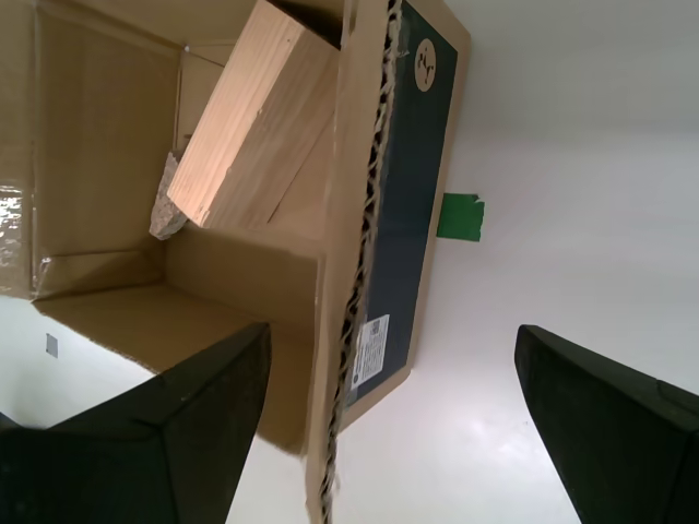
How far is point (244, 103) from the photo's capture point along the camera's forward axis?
8.75 inches

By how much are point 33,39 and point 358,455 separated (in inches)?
13.13

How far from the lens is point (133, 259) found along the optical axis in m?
0.332

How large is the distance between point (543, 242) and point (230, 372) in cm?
19.7

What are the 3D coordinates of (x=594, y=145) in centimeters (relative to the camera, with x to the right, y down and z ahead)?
(12.0, -5.9, 21.2)

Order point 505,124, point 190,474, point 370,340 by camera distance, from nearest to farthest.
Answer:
point 190,474 → point 370,340 → point 505,124

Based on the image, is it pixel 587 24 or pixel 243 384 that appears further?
pixel 587 24

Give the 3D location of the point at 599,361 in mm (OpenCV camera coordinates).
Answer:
(48, 19, 83)

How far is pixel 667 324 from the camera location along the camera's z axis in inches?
7.99

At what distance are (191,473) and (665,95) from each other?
0.237 m

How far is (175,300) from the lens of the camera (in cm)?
32.7

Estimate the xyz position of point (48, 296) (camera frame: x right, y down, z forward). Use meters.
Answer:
(-0.206, 0.022, 0.283)

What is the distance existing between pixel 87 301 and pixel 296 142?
185mm

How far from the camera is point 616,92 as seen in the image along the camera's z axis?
20.2 cm

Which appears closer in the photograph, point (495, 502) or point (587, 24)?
point (587, 24)

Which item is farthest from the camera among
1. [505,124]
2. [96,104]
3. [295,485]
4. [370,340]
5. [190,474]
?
[295,485]

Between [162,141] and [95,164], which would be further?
[162,141]

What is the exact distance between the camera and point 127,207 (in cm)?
31.9

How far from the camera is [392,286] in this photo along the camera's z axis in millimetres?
207

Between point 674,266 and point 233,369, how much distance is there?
21.2 cm

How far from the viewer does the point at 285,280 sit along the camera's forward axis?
0.974 ft

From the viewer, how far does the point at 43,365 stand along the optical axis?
0.513 metres

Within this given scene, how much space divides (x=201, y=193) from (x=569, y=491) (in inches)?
8.72
